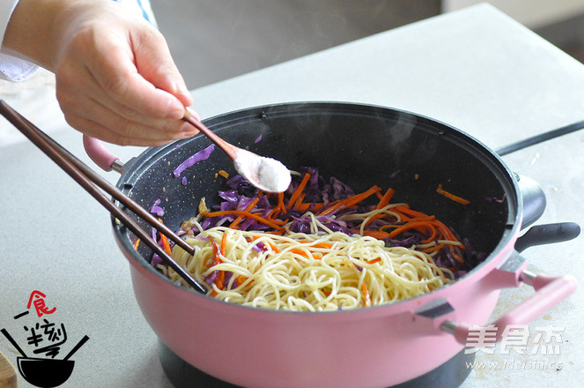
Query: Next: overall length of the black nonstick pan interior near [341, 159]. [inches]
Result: 12.7 in
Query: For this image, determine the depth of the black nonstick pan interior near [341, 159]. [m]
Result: 0.858 m
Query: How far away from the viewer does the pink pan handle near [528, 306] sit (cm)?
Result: 59.5 cm
